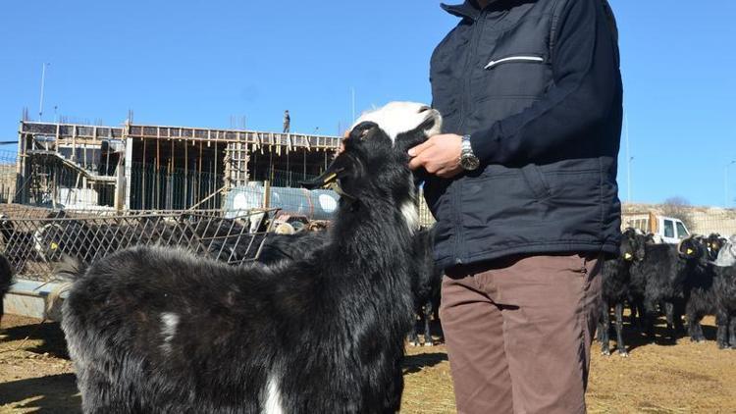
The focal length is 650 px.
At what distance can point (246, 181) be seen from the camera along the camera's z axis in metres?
34.1

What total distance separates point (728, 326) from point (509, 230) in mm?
11570

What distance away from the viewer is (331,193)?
71.1 ft

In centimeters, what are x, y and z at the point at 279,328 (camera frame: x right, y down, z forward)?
(-37, 50, 269)

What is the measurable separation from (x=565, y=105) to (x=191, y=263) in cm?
194

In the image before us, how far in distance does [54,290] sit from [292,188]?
19482 millimetres

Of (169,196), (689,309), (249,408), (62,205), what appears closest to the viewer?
(249,408)

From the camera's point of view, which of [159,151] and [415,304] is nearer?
[415,304]

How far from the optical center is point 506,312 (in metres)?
2.32

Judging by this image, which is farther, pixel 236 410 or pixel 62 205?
pixel 62 205

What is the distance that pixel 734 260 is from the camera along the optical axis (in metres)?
12.9

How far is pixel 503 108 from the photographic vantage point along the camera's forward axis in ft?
7.52

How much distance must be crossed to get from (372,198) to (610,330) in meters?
11.5

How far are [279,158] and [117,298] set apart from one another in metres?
34.9

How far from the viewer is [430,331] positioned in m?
11.1

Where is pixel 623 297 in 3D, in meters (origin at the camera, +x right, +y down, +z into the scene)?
(4.40, 1.56, 11.14)

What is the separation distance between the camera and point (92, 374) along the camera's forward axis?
10.0 ft

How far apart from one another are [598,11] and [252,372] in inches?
75.3

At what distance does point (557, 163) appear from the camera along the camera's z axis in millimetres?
2164

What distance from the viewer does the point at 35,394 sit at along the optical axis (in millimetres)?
6211

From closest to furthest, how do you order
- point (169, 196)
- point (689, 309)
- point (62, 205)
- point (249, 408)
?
point (249, 408) → point (689, 309) → point (62, 205) → point (169, 196)

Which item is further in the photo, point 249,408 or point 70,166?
point 70,166

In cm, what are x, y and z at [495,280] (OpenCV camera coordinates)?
(46, 26, 232)
